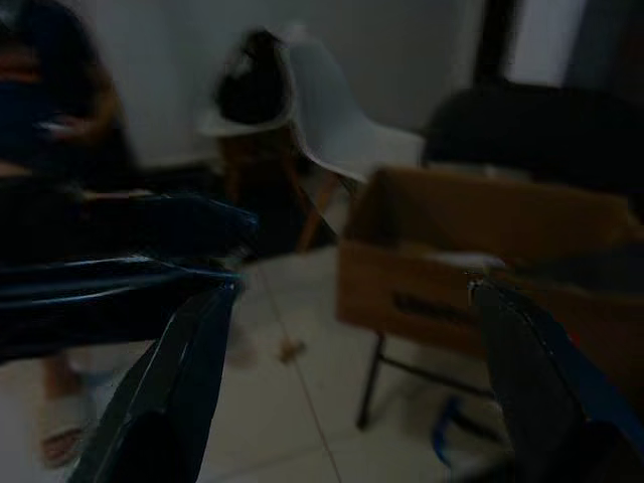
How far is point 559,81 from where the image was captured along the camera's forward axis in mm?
798

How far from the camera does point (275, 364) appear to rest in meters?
1.061

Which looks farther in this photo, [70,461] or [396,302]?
[70,461]

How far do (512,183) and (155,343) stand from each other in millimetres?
786

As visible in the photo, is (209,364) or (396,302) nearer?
(209,364)

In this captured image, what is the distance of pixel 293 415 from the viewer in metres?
0.936

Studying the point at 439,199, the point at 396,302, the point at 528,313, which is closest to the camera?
the point at 528,313

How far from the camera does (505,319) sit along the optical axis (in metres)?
0.090

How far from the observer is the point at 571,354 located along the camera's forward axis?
2.90 inches

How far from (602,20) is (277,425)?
3.415 ft

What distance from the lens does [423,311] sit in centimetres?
57.0

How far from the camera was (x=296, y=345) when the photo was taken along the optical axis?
1.109 metres

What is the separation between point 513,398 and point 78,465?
0.081m

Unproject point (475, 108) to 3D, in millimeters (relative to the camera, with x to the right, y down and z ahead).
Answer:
(308, -255, 823)

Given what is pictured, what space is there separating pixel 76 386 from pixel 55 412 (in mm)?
102

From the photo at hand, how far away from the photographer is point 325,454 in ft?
2.811

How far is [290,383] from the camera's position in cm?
100.7

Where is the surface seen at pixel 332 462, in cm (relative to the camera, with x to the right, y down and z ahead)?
(2.2, 46.8, 84.2)

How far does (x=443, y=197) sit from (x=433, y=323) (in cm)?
30.1

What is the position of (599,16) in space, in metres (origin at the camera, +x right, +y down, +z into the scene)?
(0.510, -0.402, 0.757)

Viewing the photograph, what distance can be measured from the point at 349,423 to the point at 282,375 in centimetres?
21.0

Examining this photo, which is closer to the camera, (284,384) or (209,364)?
(209,364)

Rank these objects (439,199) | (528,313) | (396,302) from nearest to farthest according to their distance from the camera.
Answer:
(528,313) → (396,302) → (439,199)
